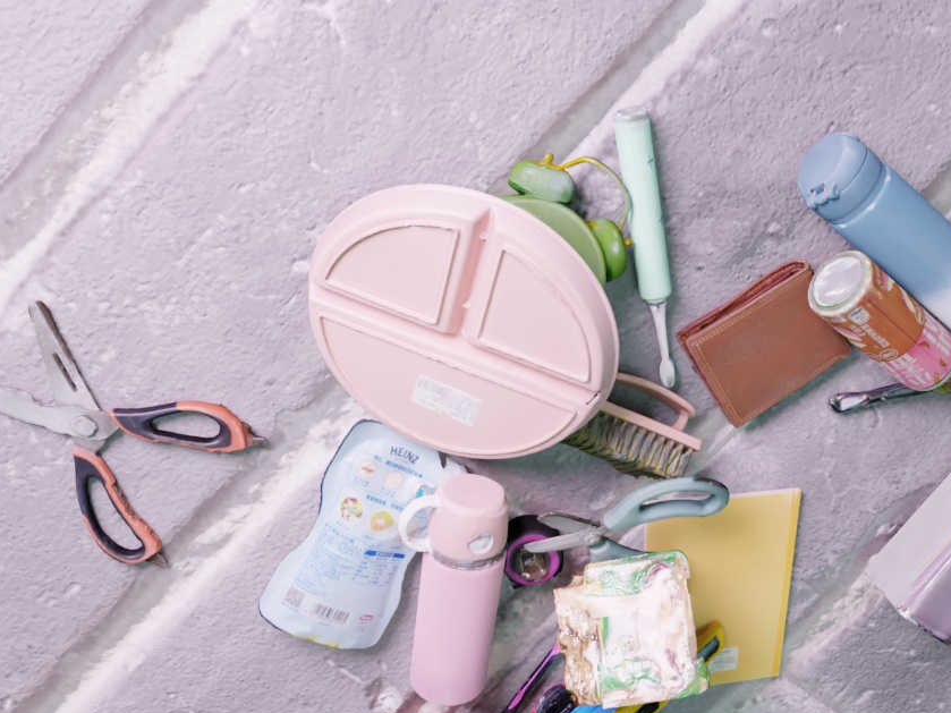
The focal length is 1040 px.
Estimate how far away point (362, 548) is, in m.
0.815
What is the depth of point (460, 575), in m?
0.804
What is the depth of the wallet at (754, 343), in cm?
85.2
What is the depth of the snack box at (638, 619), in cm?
87.5
